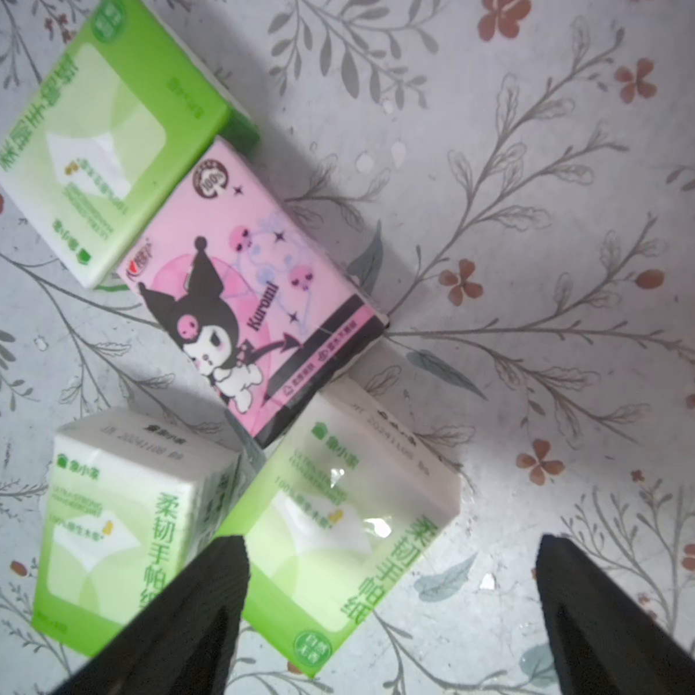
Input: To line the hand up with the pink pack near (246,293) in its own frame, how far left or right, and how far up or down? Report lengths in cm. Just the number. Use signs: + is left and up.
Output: (+4.3, +4.8)
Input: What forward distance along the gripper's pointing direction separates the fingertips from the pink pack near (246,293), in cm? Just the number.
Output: 4.6
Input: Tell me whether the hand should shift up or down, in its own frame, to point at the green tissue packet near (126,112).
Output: up
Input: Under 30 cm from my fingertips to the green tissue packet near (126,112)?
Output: yes
